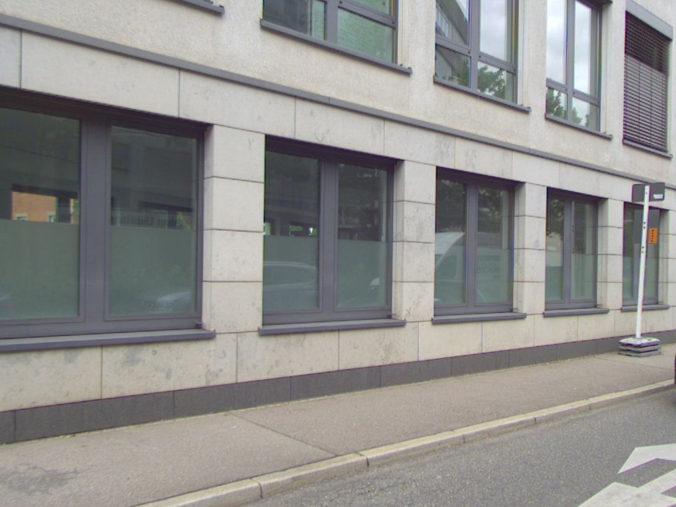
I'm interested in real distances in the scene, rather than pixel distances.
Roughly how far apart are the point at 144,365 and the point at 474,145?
5.41 metres

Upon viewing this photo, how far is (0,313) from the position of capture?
5109 mm

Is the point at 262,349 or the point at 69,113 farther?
the point at 262,349

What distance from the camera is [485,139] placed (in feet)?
29.0

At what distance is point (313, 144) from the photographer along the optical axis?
708 cm

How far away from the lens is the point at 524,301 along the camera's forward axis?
9565mm

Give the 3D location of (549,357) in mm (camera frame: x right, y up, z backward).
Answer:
(3415, -1628, -9867)

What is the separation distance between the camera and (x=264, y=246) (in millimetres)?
6709

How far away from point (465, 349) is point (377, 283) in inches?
68.1

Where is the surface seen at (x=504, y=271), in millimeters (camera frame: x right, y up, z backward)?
(2660, -277, -9757)

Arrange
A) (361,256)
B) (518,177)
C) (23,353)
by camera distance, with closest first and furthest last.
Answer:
(23,353), (361,256), (518,177)

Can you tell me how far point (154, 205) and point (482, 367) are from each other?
16.9 ft

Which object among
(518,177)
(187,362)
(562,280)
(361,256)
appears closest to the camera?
(187,362)

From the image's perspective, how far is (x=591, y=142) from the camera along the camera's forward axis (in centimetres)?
1085

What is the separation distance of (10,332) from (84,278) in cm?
72

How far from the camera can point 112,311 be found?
577cm

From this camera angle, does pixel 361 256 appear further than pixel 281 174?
No

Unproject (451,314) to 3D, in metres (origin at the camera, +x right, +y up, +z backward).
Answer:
(1.58, -0.82, -8.51)

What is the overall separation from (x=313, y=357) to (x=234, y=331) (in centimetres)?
105

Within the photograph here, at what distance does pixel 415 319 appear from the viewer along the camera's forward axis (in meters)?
7.97

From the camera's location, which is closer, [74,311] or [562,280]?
[74,311]

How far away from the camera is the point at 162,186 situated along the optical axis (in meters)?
6.04

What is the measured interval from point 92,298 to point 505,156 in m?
6.19
